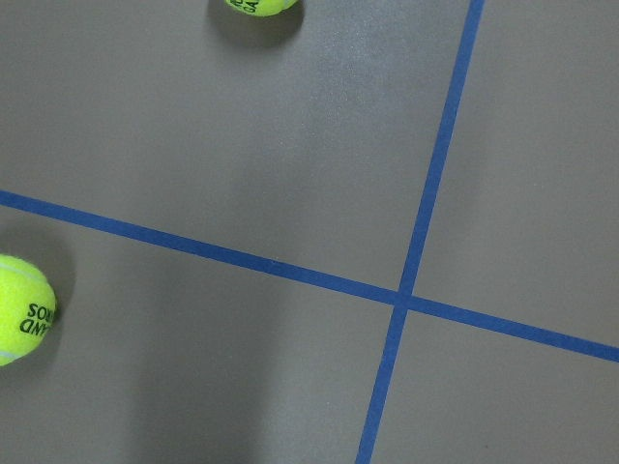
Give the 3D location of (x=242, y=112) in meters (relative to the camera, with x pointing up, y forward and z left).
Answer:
(0.085, 0.320, 0.048)

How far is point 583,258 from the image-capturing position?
0.320 metres

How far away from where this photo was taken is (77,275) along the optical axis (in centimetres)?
31.3

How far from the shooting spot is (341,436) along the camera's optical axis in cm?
31.2

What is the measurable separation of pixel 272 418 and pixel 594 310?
0.241 metres

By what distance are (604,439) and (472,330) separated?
12.2cm

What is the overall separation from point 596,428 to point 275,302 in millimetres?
245

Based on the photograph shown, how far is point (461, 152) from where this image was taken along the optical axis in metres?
0.322

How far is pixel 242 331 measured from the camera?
31.4 centimetres

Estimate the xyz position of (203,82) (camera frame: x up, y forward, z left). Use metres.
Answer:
(0.106, 0.321, 0.076)

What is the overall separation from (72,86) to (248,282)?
0.189 metres

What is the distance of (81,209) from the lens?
315mm

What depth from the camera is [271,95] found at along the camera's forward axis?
321mm

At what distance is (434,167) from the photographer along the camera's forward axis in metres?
0.321

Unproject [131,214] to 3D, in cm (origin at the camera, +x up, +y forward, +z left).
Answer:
(1.1, 31.6, 12.6)

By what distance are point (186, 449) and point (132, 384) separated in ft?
0.194

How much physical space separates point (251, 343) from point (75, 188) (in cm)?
16.6

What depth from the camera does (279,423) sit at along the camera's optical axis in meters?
0.312
